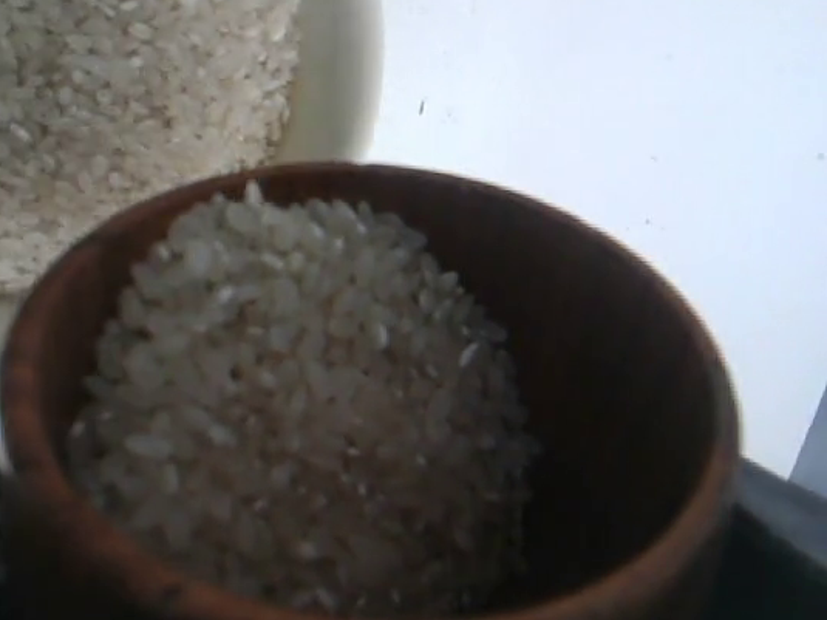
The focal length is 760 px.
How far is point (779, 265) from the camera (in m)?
0.373
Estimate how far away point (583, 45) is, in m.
0.256
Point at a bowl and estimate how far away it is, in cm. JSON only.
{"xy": [622, 378], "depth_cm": 9.9}
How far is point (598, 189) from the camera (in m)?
0.287
